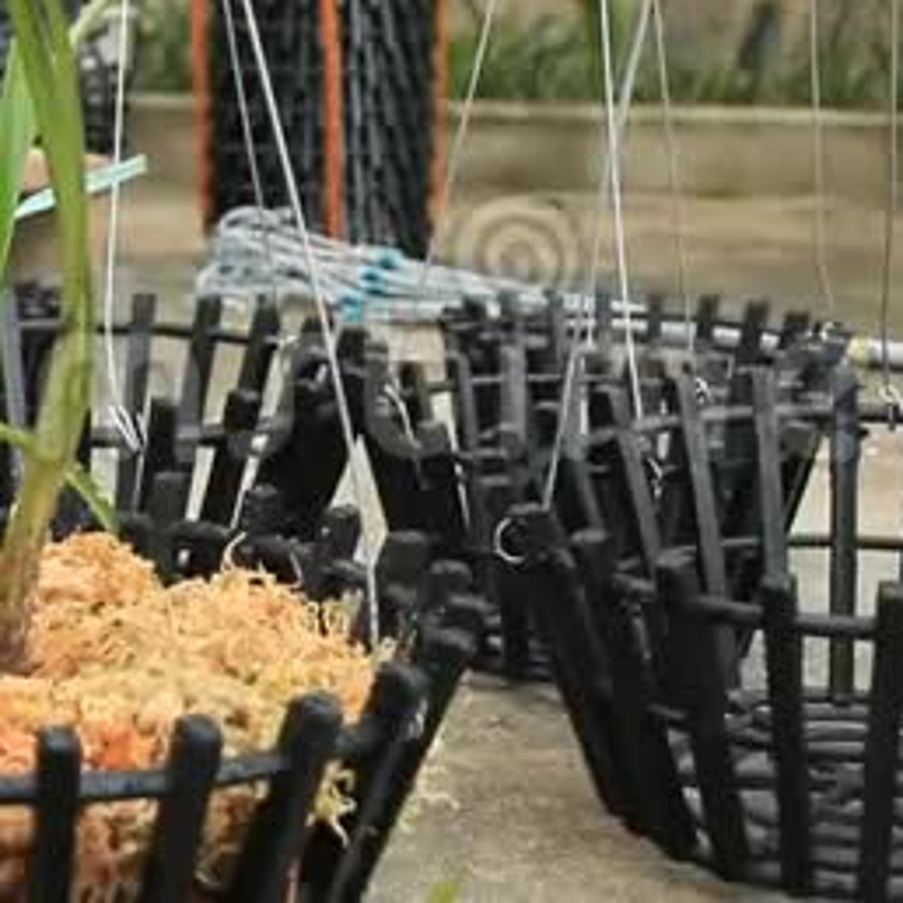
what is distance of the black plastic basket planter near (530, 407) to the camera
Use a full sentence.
Looking through the camera, the black plastic basket planter near (530, 407) is about 1.502 m away.
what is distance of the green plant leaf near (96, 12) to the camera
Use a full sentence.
Looking through the camera, the green plant leaf near (96, 12) is about 1.122 m away.
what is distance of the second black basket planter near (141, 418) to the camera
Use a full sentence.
Looking through the camera, the second black basket planter near (141, 418) is about 1.420 m away.
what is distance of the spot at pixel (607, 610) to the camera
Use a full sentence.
Looking through the camera, the spot at pixel (607, 610) is about 1.223 m away.
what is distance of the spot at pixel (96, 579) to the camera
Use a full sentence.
Looking through the camera, the spot at pixel (96, 579) is about 1.151 m away.
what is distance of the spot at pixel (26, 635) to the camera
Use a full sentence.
Looking through the camera, the spot at pixel (26, 635) is about 1.109 m away.
